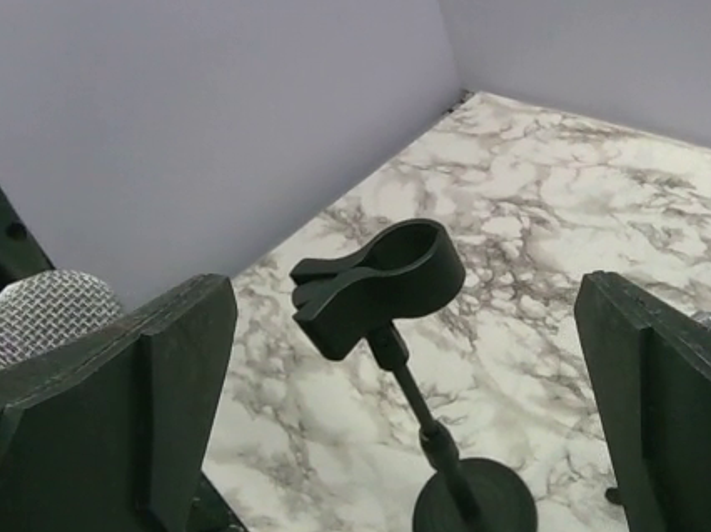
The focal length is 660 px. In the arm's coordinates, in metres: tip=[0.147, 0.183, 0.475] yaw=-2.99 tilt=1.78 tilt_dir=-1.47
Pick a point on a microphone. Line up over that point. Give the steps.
Microphone: at (47, 309)
Spot straight below the gripper: below the picture
Offset right in the picture ≈ -0.123 m
Offset up in the picture ≈ 0.037 m
Picture right, in the arm's axes = (cos(yaw), sin(yaw)) = (cos(-2.99), sin(-2.99)) = (-0.989, -0.151)
Picture up, in the arm's axes = (-sin(yaw), cos(yaw)) = (0.151, -0.989)
Move = offset right · picture right + offset up · picture up = -0.123 · (-0.989, -0.151) + 0.037 · (0.151, -0.989) = (0.127, -0.018) m
Target = tip + move = (0.147, 0.183) + (0.127, -0.018) = (0.274, 0.165) m
Length of the move = √(0.127² + (-0.018)²) = 0.128 m
Lined up before the move (within 0.02 m)? 0.128 ≥ 0.02, so no
